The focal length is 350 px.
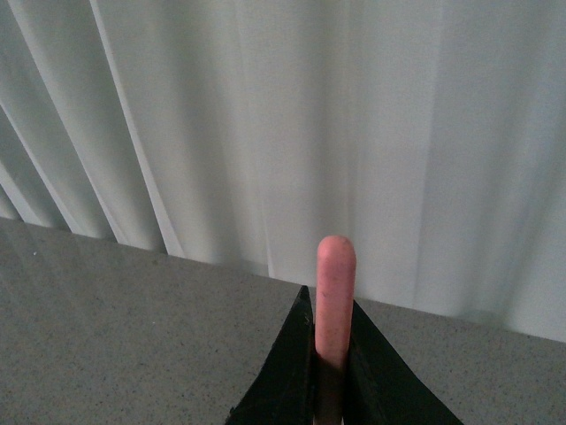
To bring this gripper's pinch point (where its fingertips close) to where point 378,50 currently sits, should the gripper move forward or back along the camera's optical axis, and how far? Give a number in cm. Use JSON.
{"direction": "forward", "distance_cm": 22.9}

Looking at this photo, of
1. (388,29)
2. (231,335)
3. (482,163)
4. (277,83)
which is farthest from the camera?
(231,335)

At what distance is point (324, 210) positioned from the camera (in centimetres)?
48.1

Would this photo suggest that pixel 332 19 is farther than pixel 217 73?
No

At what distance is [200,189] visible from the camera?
1.764 ft

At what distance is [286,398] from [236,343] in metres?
0.431

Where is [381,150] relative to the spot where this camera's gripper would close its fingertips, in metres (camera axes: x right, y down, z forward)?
(0.098, -0.095, 0.279)

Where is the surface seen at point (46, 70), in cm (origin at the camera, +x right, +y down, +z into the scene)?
(-32.6, -20.2, 47.9)

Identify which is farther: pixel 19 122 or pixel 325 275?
pixel 19 122

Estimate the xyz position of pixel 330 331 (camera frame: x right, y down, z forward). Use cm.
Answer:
(1.0, 2.4, 7.5)

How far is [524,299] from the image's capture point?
16.64 inches

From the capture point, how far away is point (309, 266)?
53.1 cm

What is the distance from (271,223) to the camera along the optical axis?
0.501m

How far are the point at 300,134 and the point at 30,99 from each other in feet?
1.459

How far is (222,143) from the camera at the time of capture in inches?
19.54

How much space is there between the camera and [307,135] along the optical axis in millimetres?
413

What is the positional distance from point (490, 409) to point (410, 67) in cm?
35.0

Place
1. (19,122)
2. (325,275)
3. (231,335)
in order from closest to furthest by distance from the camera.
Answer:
1. (325,275)
2. (231,335)
3. (19,122)

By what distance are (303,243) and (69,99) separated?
1.297ft

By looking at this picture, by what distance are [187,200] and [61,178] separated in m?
0.275

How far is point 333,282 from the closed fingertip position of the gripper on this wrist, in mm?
28

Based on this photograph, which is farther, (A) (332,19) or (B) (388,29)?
(A) (332,19)

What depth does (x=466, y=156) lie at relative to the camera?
0.348 meters

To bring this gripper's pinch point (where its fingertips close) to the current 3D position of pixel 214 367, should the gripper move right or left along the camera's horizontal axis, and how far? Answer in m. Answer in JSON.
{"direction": "left", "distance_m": 0.094}

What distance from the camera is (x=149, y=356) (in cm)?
46.1

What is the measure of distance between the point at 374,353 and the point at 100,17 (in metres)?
0.479

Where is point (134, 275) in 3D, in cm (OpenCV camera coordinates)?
(-25.7, 10.1, 60.5)
